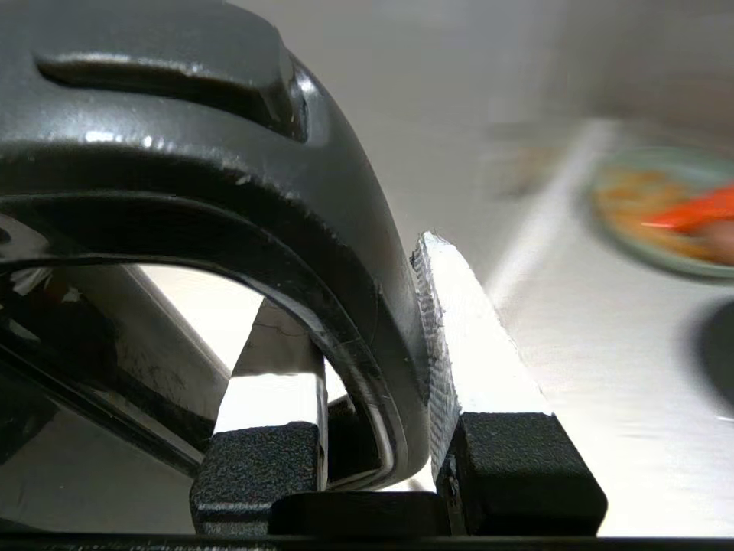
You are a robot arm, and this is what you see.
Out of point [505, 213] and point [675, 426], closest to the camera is point [675, 426].
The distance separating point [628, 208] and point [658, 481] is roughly 9.9 inches.
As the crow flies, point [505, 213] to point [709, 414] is 9.2 inches.
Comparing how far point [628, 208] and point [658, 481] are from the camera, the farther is point [628, 208].
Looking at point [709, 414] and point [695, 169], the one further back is point [695, 169].
